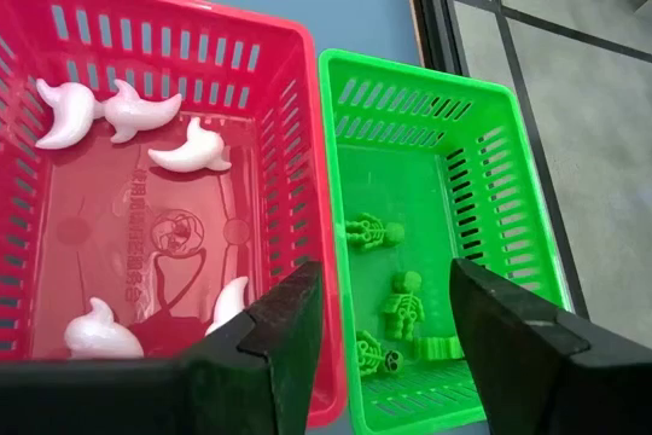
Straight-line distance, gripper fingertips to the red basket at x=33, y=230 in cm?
~13.4 centimetres

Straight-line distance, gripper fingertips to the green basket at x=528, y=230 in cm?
~11.5 centimetres

